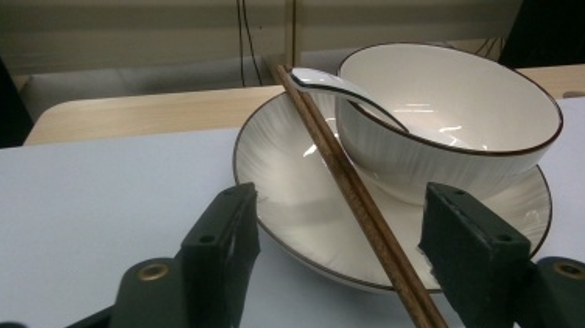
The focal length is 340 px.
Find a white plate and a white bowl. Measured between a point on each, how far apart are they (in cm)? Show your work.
White plate: pixel (304, 215), depth ≈ 19.6 cm
White bowl: pixel (481, 117), depth ≈ 20.6 cm
Difference across the image ≈ 12.4 cm
Depth difference = 20.6 - 19.6 = 1.0 cm
Total distance = sqrt(difference across the image^2 + depth difference^2) = sqrt(12.4^2 + 1.0^2) = 12.4 cm
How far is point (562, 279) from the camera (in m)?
0.066
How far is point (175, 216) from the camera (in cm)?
19.9
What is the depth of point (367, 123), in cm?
15.4
